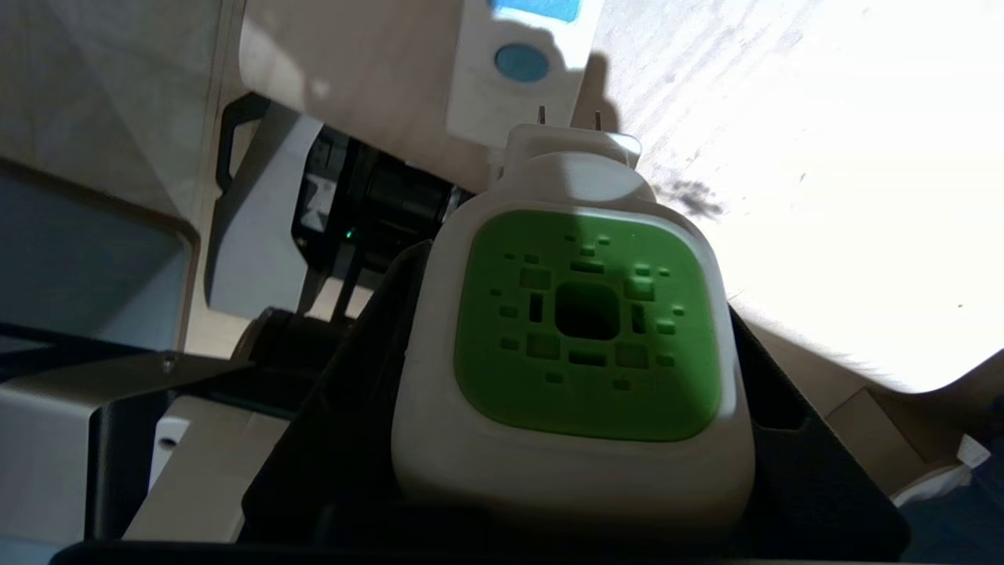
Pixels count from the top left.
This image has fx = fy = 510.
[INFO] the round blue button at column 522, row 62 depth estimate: 21.6 centimetres
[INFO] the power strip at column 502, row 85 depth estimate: 22.2 centimetres
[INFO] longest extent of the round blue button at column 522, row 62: 2.3 centimetres
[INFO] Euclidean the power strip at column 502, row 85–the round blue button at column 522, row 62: 1.3 centimetres
